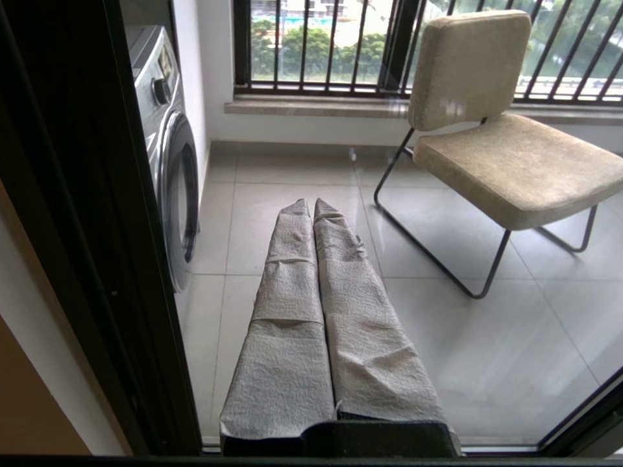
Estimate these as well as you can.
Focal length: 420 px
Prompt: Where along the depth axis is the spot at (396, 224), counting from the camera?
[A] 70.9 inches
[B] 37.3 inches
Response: [A]

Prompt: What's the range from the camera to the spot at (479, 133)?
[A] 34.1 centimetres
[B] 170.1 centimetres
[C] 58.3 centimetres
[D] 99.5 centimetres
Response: [B]

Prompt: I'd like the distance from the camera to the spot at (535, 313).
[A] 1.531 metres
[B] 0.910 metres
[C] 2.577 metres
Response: [A]

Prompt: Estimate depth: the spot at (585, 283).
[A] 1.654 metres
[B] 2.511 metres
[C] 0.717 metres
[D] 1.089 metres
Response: [A]

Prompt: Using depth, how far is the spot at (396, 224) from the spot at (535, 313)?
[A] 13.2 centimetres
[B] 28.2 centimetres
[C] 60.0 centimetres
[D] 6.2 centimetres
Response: [C]

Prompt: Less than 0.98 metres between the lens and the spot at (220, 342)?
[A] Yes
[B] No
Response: [B]

